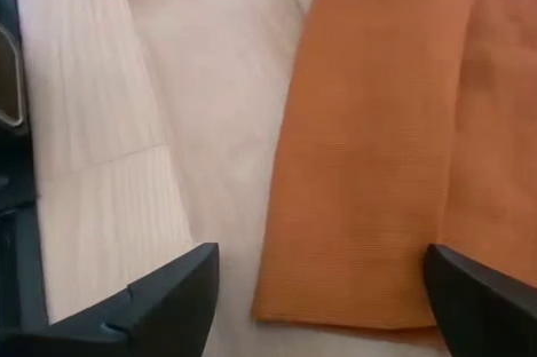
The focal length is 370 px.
I need the approach-axis distance from the fingertips to the fabric at (468, 134). Answer in cm. Reply in plain English. -> Roughly 3.3 cm ahead of the tips.
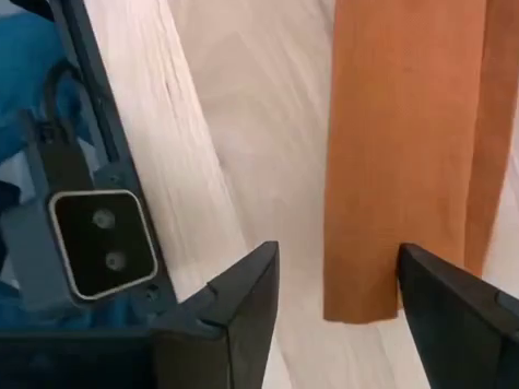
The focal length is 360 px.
I need the approach-axis distance from the fingertips to the cloth at (429, 48). Answer in cm. Reply in plain English. -> Roughly 3.0 cm ahead of the tips.
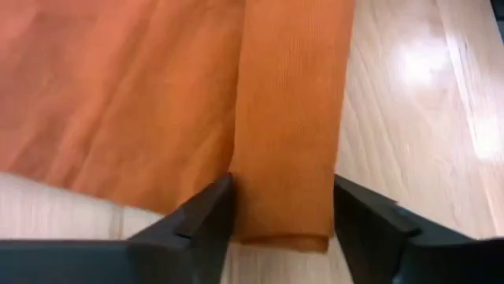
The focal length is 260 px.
I need the approach-axis distance from the fingertips to the fabric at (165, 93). Answer in cm. Reply in plain English. -> Roughly 2.5 cm ahead of the tips.
